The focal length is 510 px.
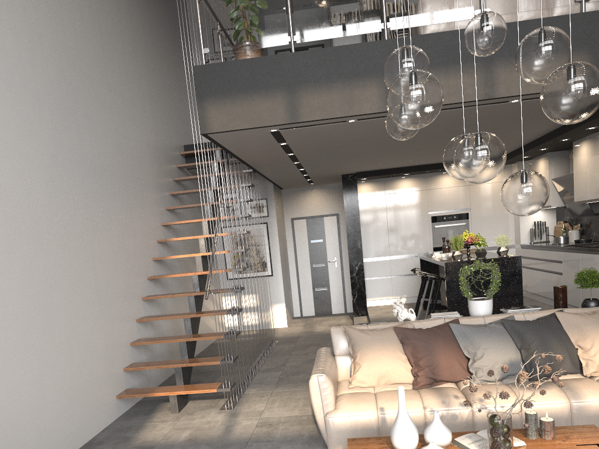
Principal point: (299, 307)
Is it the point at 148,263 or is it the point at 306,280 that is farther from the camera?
the point at 306,280

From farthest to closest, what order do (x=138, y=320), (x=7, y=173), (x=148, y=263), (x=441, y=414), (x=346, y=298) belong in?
(x=346, y=298)
(x=148, y=263)
(x=138, y=320)
(x=7, y=173)
(x=441, y=414)

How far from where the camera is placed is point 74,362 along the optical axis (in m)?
4.46

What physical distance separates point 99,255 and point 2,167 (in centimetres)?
143

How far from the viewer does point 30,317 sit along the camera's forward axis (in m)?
3.90

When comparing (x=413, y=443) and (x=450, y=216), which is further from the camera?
(x=450, y=216)

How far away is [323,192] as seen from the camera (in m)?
10.4

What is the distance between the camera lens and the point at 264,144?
18.0ft

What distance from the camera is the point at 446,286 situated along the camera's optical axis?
6.26 meters

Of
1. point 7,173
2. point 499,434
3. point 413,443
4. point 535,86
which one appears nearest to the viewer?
point 499,434

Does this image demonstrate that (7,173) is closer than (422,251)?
Yes

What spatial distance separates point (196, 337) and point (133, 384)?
870 millimetres

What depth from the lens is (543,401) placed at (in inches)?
138

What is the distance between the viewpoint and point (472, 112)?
4.94m

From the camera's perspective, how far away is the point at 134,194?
6.02 metres

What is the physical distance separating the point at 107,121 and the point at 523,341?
15.3ft

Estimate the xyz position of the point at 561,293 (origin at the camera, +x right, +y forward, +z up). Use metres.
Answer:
(2.31, 4.53, 0.12)

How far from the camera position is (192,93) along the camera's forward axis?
8830mm

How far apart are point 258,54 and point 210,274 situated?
2173mm

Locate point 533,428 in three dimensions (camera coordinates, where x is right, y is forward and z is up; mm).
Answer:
(1317, 2879, -681)

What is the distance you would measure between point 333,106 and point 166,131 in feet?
11.8

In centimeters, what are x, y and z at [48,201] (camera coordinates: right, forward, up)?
(-209, 428, 89)

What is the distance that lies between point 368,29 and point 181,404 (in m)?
3.96
